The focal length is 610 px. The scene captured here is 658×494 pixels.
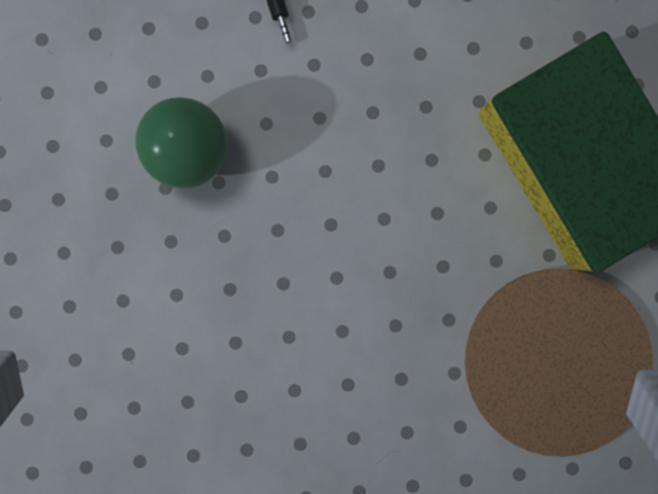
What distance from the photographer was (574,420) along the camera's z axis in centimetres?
30.8

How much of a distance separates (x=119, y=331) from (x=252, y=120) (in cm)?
12.7

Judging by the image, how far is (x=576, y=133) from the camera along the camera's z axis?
0.281 m

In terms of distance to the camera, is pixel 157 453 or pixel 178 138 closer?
pixel 178 138

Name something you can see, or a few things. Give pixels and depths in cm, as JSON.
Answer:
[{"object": "ball", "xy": [181, 142], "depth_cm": 26.9}, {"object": "sponge", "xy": [583, 152], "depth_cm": 28.1}, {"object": "coaster", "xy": [556, 361], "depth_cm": 30.8}]

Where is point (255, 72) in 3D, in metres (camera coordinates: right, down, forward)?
(-0.038, -0.089, 0.312)

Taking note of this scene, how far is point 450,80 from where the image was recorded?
0.313 meters

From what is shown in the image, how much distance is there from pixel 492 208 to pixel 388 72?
0.088m

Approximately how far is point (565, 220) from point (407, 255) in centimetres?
7.7

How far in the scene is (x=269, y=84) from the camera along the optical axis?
31.2 centimetres

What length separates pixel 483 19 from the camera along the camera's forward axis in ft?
1.026

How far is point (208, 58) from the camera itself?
0.312m

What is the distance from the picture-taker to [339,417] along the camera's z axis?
0.311 metres

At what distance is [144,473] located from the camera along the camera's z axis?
0.310 m

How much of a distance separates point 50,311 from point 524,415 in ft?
0.808

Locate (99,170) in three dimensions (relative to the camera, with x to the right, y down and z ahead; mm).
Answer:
(-117, -39, 311)

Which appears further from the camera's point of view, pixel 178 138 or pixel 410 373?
pixel 410 373
